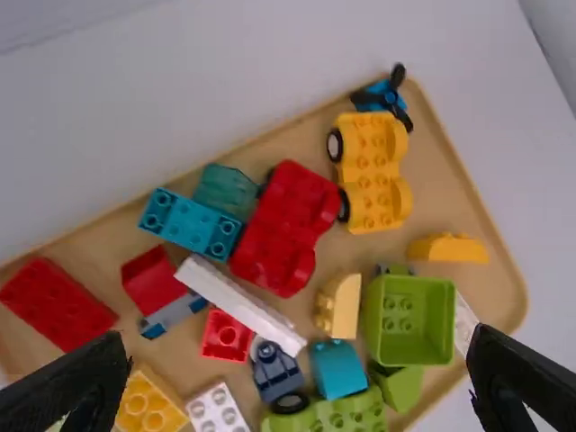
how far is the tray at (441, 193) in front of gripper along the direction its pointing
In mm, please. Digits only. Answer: 239
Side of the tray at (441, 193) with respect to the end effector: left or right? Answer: right
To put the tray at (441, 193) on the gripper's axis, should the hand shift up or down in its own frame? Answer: down
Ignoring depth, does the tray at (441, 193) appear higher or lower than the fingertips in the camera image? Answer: higher
